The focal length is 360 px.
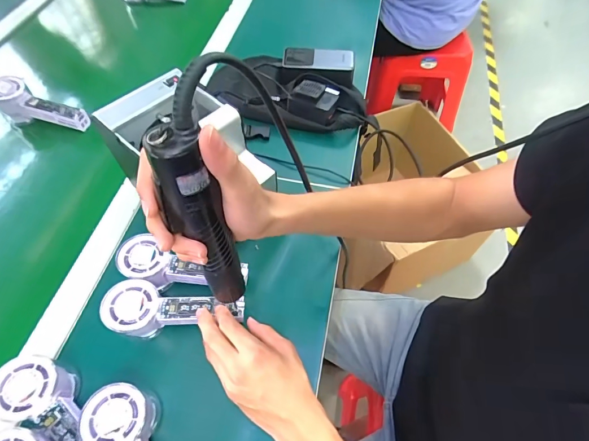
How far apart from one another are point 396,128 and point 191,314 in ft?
3.60

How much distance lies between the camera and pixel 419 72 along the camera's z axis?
50.88 inches

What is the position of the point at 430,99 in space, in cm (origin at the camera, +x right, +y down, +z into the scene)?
(70.5, -62.4, 180.0)

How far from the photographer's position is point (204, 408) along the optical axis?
42.7 centimetres

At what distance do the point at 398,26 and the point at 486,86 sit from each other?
114.8cm

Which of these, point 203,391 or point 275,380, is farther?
point 203,391

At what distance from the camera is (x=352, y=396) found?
3.185 ft

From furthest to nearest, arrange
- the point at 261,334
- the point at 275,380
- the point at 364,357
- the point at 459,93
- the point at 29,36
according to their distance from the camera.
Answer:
the point at 29,36 > the point at 459,93 > the point at 364,357 > the point at 261,334 > the point at 275,380

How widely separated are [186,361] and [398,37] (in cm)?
115.0

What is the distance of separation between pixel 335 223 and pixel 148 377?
28.0 centimetres

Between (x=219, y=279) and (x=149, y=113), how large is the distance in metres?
0.24

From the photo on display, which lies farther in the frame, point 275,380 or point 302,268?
point 302,268

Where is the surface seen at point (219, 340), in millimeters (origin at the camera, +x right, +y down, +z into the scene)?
(-75, 123, 369)

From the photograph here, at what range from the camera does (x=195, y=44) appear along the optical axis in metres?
1.55

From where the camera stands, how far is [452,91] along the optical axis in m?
1.33

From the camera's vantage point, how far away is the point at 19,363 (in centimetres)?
37.3

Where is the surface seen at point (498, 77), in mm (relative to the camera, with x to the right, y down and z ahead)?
(1241, -869, 2094)

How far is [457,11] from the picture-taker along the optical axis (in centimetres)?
109.8

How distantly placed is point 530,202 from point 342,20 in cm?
108.6

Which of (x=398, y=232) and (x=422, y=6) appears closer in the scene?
(x=398, y=232)

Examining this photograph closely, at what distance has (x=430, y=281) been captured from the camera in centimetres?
128.9

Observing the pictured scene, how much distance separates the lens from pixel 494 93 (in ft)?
6.46

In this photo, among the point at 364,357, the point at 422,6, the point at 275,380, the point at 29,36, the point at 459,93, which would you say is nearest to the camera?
the point at 275,380
